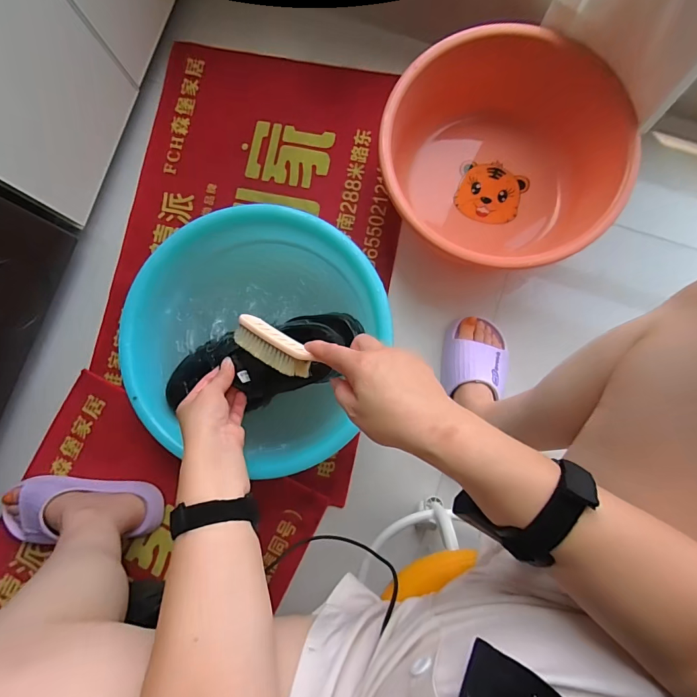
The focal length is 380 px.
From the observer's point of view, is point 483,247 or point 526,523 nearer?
point 526,523

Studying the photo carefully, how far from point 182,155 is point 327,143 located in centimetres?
27.4

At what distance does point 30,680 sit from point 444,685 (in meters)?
0.289

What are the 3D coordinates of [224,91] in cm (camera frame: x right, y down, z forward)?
(-23.4, -48.5, 72.4)

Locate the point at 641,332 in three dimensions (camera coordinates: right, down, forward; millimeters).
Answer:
(248, -14, 326)

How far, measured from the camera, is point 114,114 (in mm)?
675

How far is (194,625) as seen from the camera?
0.913 ft

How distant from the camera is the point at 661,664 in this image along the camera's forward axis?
0.778ft

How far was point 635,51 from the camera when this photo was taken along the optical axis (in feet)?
1.607

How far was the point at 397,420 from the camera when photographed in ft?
0.960

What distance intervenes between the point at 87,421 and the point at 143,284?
30.4 cm

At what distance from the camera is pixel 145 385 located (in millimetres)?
538

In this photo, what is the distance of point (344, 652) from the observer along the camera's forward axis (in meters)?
0.346

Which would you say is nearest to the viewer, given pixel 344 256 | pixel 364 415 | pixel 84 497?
pixel 364 415

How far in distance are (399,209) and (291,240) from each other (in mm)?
166

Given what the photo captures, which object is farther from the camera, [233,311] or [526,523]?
[233,311]

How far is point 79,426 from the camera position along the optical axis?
2.194 feet

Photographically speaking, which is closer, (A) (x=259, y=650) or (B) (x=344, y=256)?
(A) (x=259, y=650)

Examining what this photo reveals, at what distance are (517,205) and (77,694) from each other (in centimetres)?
80.7

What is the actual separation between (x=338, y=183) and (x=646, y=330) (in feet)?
1.793

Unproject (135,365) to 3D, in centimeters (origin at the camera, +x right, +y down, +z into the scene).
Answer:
(-29.7, 2.3, 53.4)

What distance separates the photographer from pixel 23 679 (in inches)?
10.49

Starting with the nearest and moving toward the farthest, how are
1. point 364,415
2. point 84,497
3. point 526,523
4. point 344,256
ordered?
point 526,523, point 364,415, point 344,256, point 84,497
